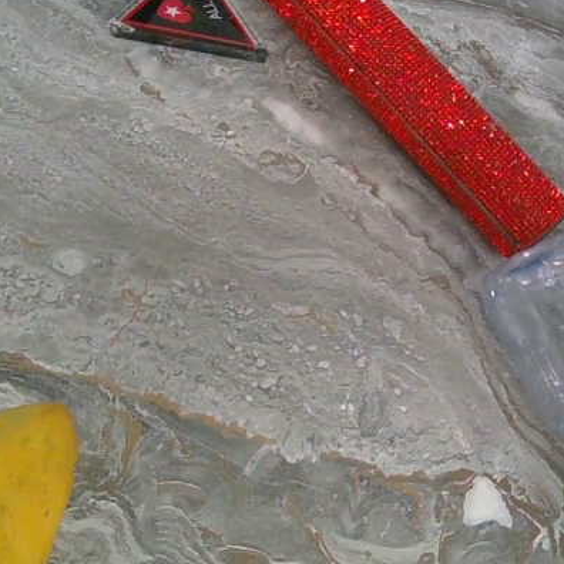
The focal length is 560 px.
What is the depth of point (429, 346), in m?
0.23
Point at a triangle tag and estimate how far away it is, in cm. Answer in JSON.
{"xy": [184, 12], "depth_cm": 25.3}
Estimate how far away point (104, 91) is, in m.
0.23
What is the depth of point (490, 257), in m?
0.27
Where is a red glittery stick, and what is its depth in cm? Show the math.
Pixel: (405, 87)
Endpoints: (370, 113), (433, 55)
Apparent size = √((433 − 370)² + (113 − 55)²) = 86 px
Physical size ≈ 3.8 cm
Distance from the camera = focal length × physical size ÷ apparent size = 560 × 3.8 ÷ 86 = 24.7 cm
